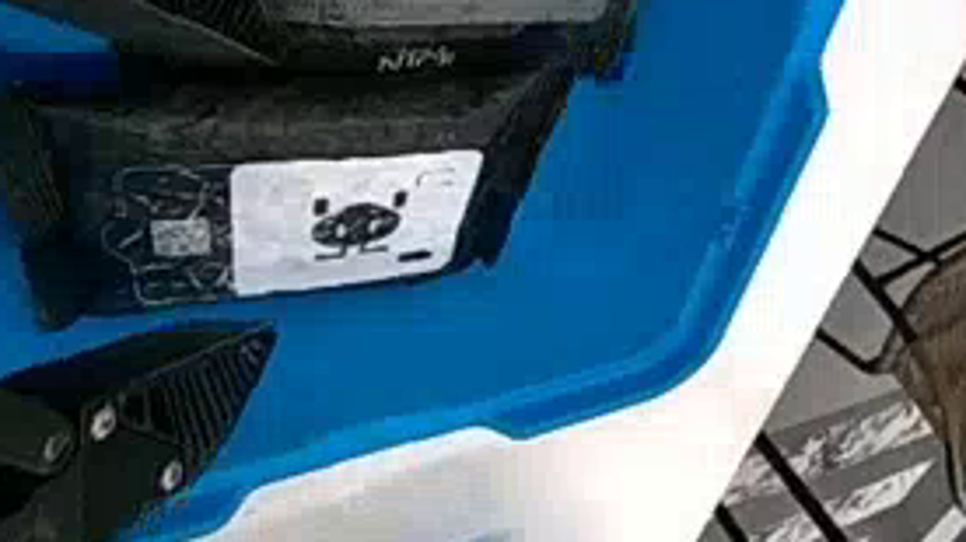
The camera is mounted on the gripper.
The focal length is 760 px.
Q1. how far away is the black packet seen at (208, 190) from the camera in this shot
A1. Roughly 19.1cm.

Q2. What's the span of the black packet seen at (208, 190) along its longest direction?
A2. Roughly 13.8cm.

